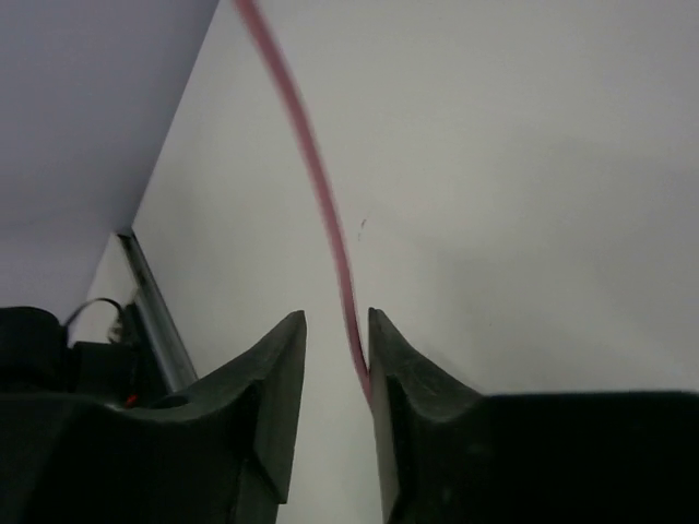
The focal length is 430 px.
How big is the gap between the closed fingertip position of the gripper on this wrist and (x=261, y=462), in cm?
7.4

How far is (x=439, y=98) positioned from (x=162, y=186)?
433mm

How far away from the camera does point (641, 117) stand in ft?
0.509

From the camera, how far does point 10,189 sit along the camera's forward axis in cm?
56.4

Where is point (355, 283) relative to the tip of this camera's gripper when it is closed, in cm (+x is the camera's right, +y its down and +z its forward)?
(0.7, -0.9, 10.0)

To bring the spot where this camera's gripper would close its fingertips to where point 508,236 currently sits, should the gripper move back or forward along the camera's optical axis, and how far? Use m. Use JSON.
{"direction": "forward", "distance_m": 0.036}

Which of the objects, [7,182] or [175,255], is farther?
[7,182]

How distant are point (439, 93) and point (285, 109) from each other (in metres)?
0.162

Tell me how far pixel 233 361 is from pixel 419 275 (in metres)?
0.133

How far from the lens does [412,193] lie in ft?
0.757

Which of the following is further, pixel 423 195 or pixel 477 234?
pixel 423 195

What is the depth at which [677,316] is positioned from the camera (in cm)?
13.6

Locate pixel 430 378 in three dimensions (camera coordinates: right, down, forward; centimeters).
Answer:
(1.6, 2.3, 8.7)

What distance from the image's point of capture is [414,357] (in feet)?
0.326

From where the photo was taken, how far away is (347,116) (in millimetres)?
288

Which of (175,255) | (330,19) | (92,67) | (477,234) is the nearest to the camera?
(477,234)

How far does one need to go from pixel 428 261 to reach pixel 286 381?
12.5 cm

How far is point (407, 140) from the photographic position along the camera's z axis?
0.241m

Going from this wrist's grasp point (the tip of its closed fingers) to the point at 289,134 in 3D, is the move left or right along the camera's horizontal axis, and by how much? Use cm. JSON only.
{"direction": "left", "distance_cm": 4.3}

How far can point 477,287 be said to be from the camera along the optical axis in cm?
19.0

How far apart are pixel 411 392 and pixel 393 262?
0.511 feet

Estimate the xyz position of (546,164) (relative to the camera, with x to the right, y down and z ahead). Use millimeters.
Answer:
(81, -42, 179)

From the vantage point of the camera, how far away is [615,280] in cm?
15.1

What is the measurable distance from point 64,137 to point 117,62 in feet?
0.397

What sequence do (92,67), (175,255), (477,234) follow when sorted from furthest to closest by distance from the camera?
(92,67)
(175,255)
(477,234)

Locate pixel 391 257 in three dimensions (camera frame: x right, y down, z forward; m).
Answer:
(0.021, -0.004, 0.232)

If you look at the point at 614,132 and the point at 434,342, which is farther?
the point at 434,342
